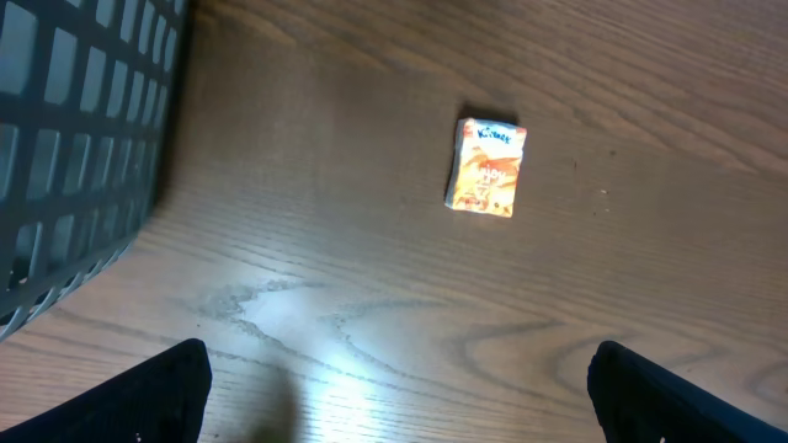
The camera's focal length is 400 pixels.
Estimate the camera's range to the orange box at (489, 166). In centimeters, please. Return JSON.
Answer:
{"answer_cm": 31.2}
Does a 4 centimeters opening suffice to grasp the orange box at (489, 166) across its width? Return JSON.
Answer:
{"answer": false}
